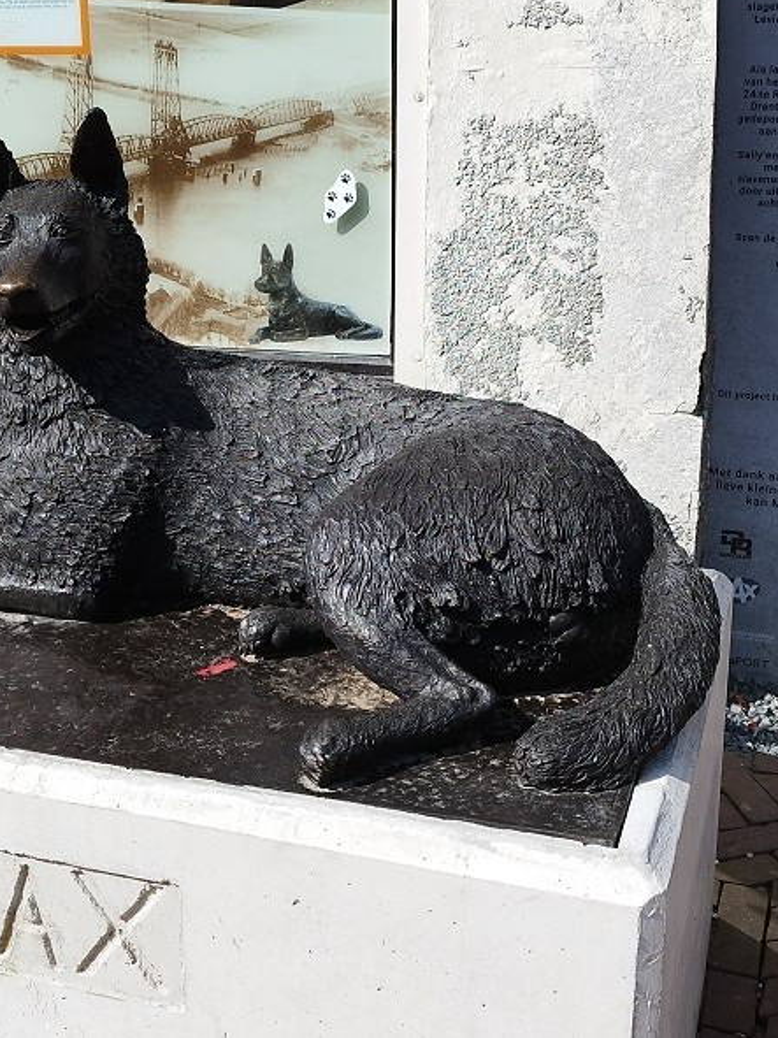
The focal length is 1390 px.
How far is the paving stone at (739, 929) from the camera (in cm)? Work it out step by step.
Opposite edges: (746, 884), (733, 974)
Actual span ≈ 21.3 cm
Apparent span = √((746 - 733)² + (974 - 884)²) = 91 px
Distance = focal length · actual span / apparent span = 1390 · 21.3 / 91 = 325.4 cm
